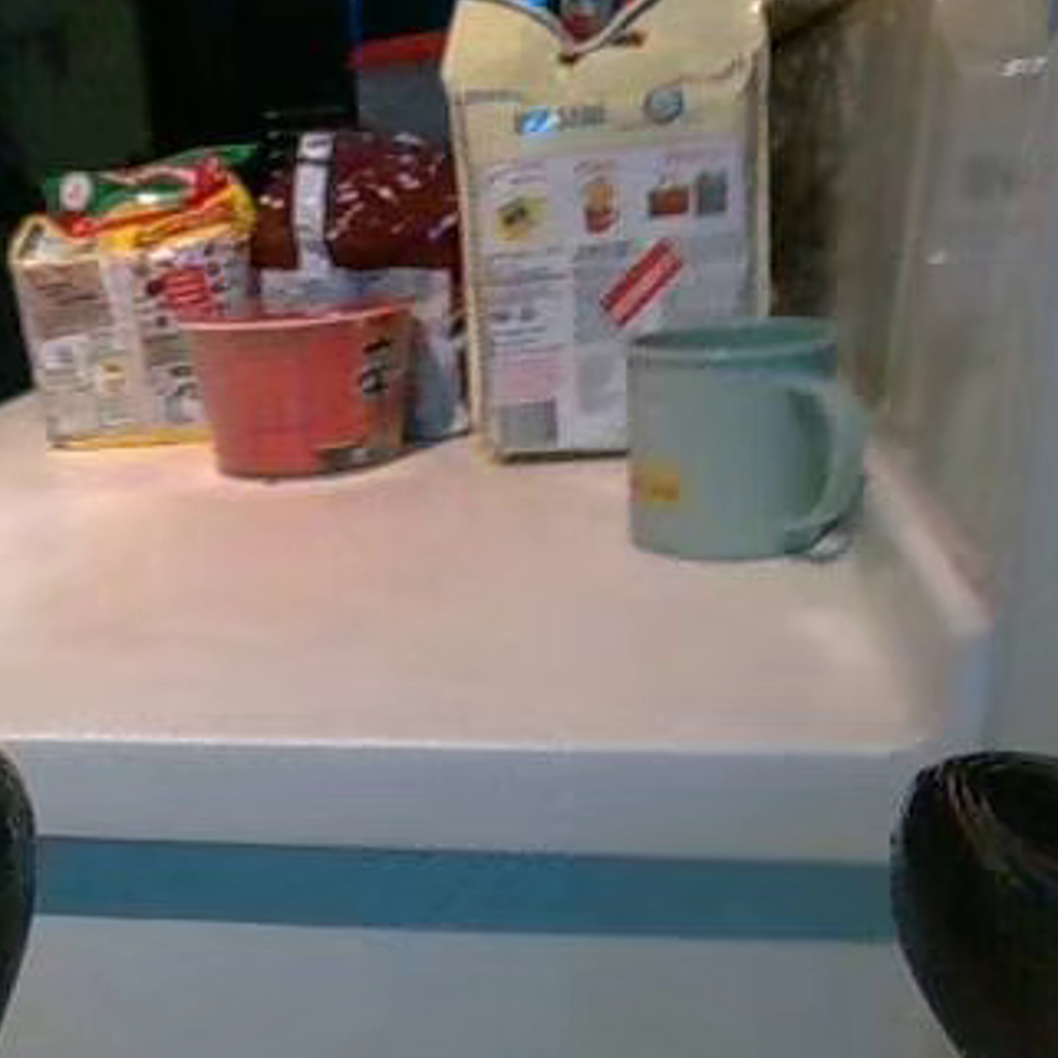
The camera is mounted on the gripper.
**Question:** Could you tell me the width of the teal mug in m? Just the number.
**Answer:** 0.089

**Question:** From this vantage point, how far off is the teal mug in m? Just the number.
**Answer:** 0.498

